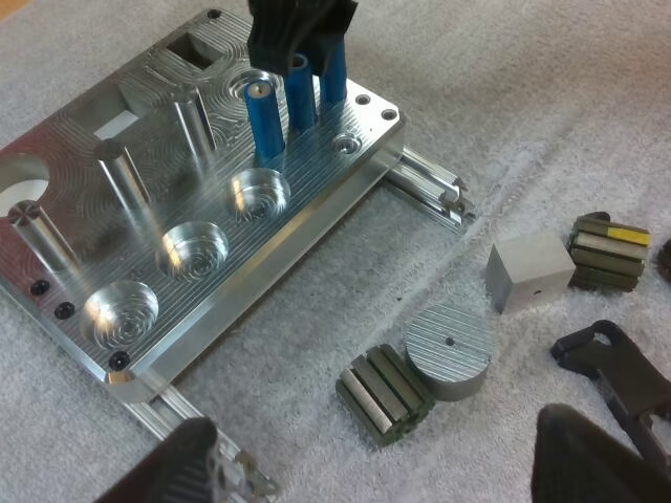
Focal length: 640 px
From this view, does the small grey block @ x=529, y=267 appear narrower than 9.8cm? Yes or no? Yes
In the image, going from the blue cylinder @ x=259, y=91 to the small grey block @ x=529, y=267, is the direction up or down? Down
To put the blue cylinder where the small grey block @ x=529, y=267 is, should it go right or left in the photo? Right
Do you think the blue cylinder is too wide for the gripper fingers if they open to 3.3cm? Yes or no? No
